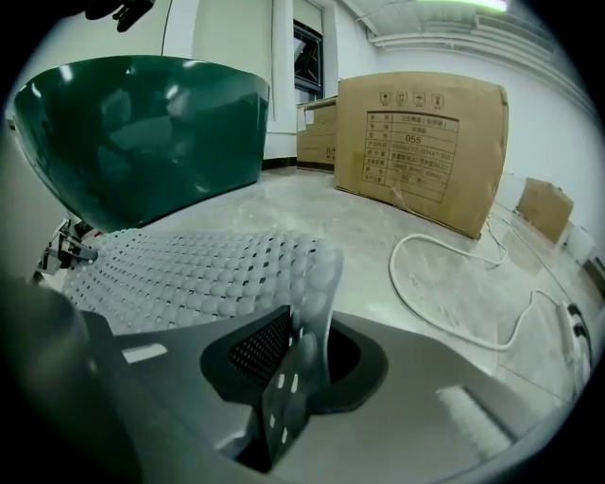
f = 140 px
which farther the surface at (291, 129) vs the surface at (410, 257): The surface at (291, 129)
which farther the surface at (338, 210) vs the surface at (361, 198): The surface at (361, 198)
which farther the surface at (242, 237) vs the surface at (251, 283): The surface at (242, 237)
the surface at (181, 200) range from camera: 43.6 cm
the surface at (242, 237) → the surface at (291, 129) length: 134.4 cm
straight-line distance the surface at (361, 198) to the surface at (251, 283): 47.8 cm
